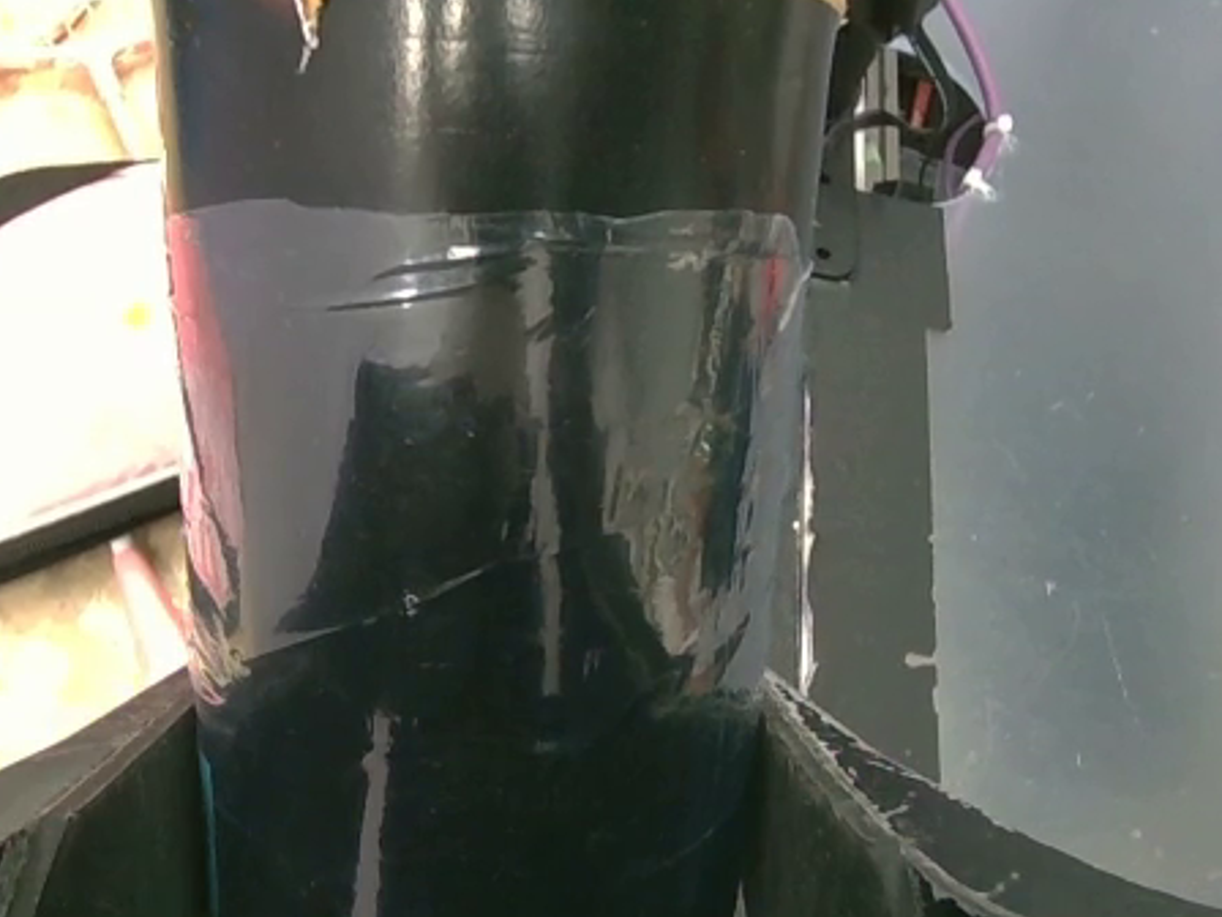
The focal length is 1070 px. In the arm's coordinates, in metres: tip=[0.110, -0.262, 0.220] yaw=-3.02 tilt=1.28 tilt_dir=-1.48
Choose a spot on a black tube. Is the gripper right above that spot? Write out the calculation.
Black tube: pixel (492, 159)
Spot straight below the gripper: (485, 683)
Offset right in the picture: about -0.006 m
Offset up in the picture: about 0.017 m
Picture right, in the arm's axes = (cos(yaw), sin(yaw)) = (cos(-3.02), sin(-3.02)) = (-0.993, -0.121)
Picture up, in the arm's axes = (-sin(yaw), cos(yaw)) = (0.121, -0.993)
Move = offset right * picture right + offset up * picture up = -0.006 * (-0.993, -0.121) + 0.017 * (0.121, -0.993) = (0.008, -0.016) m
Target = tip + move = (0.110, -0.262) + (0.008, -0.016) = (0.118, -0.278) m
Length of the move = sqrt(0.008^2 + (-0.016)^2) = 0.018 m
Lined up (within 0.02 m)? 0.018 < 0.02, so yes
